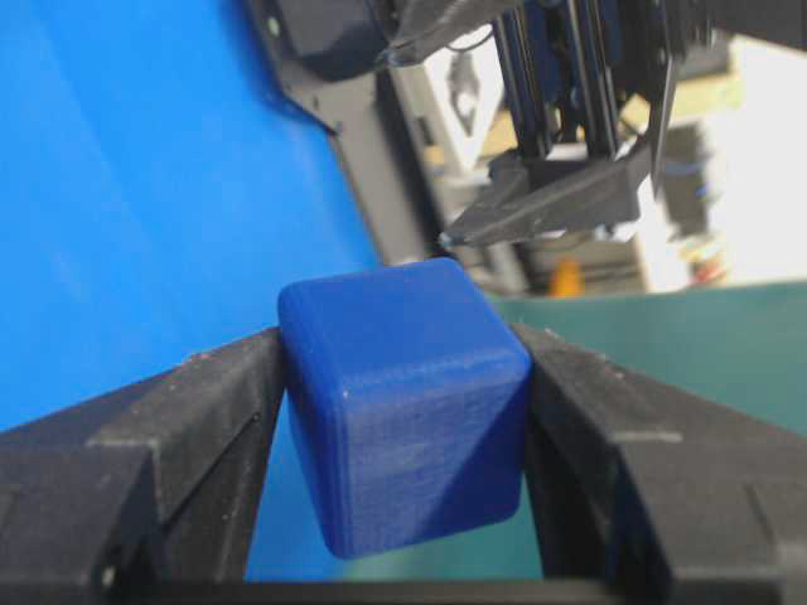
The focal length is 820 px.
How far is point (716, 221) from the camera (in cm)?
240.6
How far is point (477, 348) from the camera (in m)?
0.14
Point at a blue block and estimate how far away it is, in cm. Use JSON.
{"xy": [410, 372], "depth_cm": 13.7}
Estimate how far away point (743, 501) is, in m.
0.08
